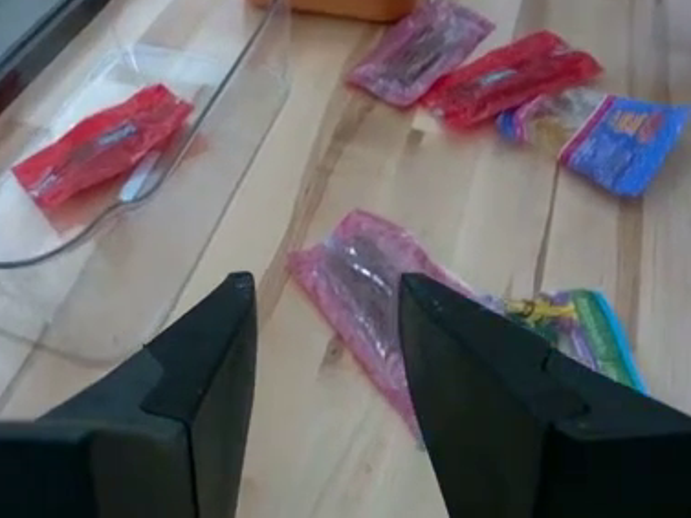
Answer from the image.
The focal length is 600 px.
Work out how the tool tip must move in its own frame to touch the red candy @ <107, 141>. Left by 11 centimetres; down by 4 centimetres; forward by 26 centimetres
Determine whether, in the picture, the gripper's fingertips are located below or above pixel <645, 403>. Above
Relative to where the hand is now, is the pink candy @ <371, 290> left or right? Right
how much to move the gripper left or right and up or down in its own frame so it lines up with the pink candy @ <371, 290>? Right by 4 centimetres; down by 9 centimetres
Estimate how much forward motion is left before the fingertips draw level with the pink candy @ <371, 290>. Approx. 16 centimetres
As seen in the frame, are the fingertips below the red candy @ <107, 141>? Yes
